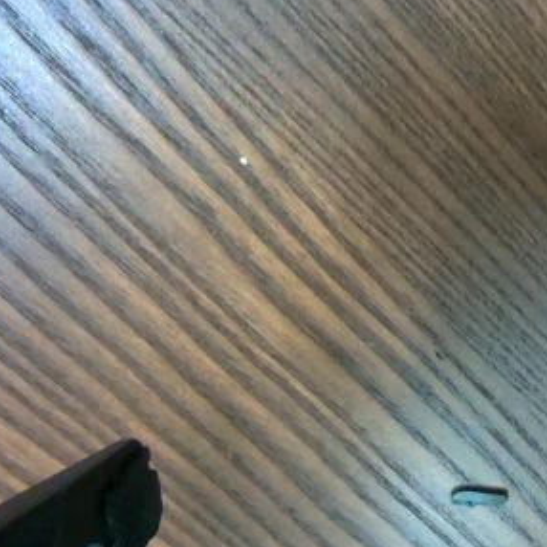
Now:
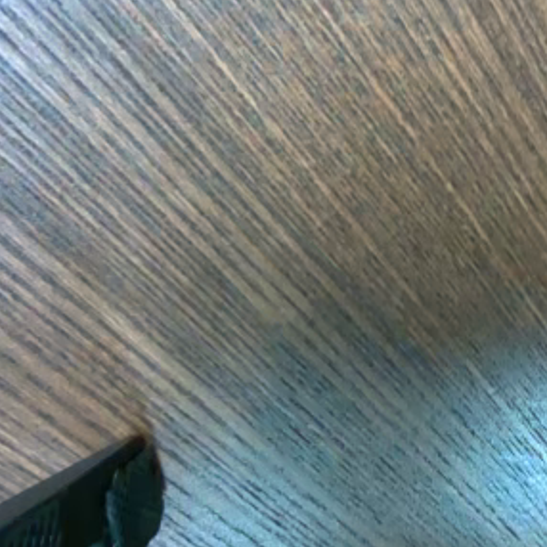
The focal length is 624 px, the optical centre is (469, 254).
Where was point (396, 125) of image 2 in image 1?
out of view
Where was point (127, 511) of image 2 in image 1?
on the gripper
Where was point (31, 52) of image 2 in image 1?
out of view
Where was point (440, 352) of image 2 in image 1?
out of view
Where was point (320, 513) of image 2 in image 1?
out of view
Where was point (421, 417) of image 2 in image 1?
out of view
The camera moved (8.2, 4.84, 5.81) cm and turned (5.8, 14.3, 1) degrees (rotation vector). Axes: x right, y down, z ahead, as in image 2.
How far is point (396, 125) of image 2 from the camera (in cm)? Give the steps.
Same point in image 1: out of view, so can't triangulate
Estimated depth ≈ 9.1 cm
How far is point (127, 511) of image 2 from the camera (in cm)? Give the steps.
Same point in image 1: it moves with the camera, so can't triangulate
Estimated depth ≈ 8.8 cm
